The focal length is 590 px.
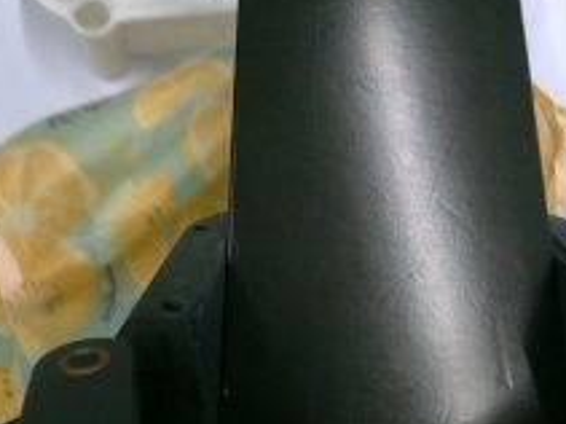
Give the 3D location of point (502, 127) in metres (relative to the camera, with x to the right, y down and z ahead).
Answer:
(0.036, -0.014, 0.091)

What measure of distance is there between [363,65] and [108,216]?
0.112 metres

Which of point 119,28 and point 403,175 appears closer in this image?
point 403,175

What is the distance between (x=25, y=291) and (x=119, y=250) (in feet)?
0.103

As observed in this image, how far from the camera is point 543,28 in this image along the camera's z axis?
0.280 metres

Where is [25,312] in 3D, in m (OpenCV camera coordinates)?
(-0.078, 0.031, 0.185)

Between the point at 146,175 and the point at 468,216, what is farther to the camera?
the point at 146,175

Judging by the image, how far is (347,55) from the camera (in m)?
0.095

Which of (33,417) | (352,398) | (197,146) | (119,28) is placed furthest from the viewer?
(119,28)

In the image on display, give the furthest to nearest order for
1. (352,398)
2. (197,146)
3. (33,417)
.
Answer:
(197,146) > (352,398) > (33,417)

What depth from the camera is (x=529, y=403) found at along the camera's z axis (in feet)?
0.259

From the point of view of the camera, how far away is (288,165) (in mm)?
91

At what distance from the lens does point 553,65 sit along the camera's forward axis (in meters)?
0.275

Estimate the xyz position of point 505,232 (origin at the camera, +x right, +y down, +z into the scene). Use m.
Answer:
(0.034, 0.003, 0.086)

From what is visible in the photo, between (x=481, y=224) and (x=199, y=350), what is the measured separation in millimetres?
45

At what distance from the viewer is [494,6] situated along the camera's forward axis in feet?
0.329

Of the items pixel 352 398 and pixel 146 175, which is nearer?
pixel 352 398

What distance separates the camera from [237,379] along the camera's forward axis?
0.083 metres

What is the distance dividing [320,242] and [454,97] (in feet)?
0.107

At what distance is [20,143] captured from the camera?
19.3cm

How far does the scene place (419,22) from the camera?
0.319 ft

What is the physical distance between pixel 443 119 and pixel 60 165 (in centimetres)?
13.6

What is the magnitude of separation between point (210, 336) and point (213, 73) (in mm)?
124
